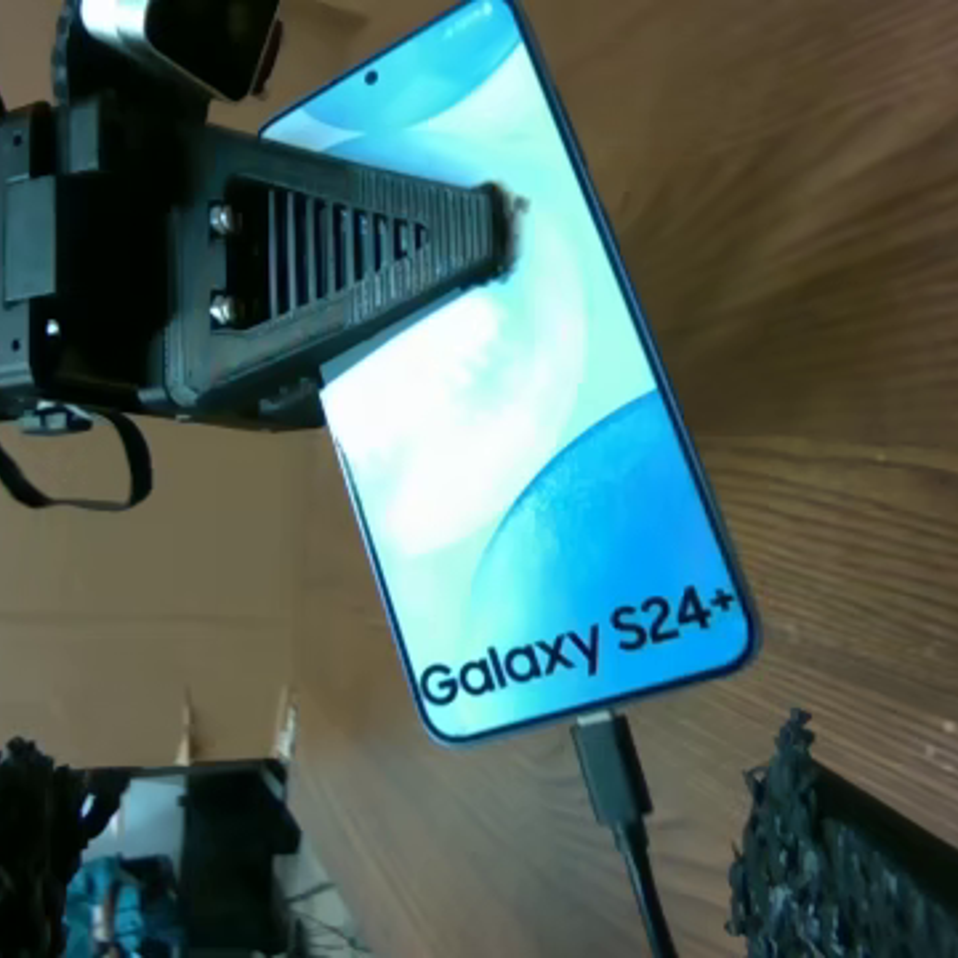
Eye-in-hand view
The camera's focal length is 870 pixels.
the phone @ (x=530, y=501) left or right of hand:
right
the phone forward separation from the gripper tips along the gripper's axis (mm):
88
